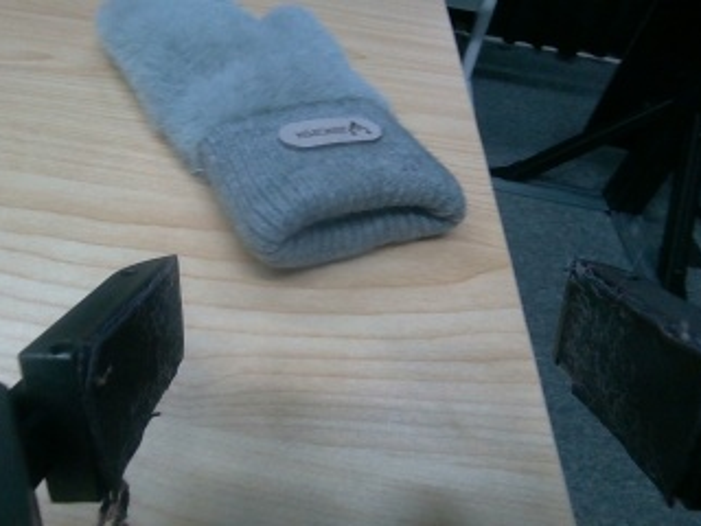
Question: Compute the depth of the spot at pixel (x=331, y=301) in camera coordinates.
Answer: Roughly 15.6 centimeters.

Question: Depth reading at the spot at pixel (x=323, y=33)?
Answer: Roughly 23.3 centimeters.

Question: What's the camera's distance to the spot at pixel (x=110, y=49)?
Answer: Roughly 21.5 centimeters.

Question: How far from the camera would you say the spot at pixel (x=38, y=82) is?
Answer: Roughly 21.9 centimeters.

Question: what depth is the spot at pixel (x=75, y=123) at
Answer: Roughly 20.1 centimeters.

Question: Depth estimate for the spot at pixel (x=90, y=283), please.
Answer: Roughly 14.5 centimeters.

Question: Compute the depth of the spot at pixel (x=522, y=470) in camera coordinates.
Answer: Roughly 12.8 centimeters.

